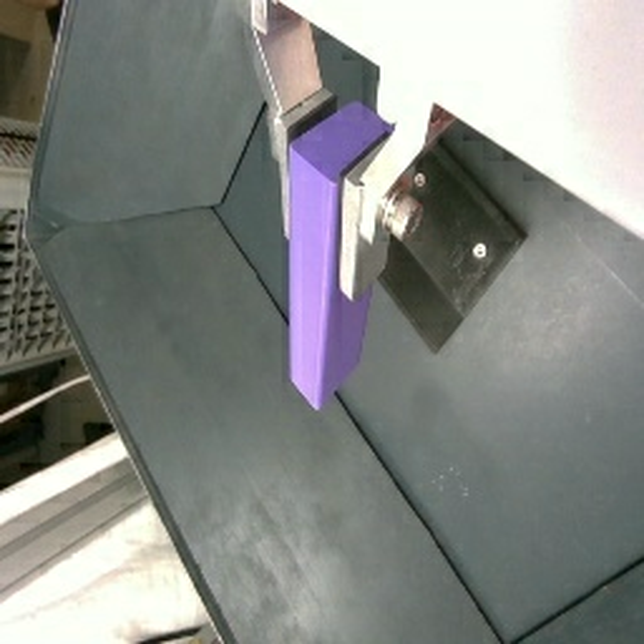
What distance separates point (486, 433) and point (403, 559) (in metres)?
0.130

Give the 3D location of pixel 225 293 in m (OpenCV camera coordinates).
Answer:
(-0.111, -0.027, 0.488)

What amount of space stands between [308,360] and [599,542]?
32.8 centimetres

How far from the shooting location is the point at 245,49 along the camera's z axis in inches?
16.85

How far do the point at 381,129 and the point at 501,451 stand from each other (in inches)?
12.72

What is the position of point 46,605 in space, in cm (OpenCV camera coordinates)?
(-27.3, 21.6, 39.6)

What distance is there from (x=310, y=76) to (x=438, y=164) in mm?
267

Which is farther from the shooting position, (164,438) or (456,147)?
(164,438)

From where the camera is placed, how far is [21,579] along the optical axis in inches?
15.34

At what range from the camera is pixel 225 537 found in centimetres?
40.7

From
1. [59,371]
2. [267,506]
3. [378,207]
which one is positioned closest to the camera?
[378,207]

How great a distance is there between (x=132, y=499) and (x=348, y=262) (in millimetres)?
431

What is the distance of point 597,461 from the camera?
333 millimetres

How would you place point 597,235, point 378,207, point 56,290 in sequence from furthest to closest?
1. point 56,290
2. point 597,235
3. point 378,207

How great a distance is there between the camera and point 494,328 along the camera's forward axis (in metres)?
0.364

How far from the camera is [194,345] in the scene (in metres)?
0.467

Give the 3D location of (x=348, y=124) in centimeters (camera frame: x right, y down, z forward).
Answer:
(1.1, -4.9, 13.0)

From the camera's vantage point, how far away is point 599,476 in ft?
1.095

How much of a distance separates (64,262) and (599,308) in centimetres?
58.4

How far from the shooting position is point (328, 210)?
12.2 cm

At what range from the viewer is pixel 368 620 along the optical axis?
387 millimetres

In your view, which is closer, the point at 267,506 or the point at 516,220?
the point at 516,220

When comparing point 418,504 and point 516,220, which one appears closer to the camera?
point 516,220
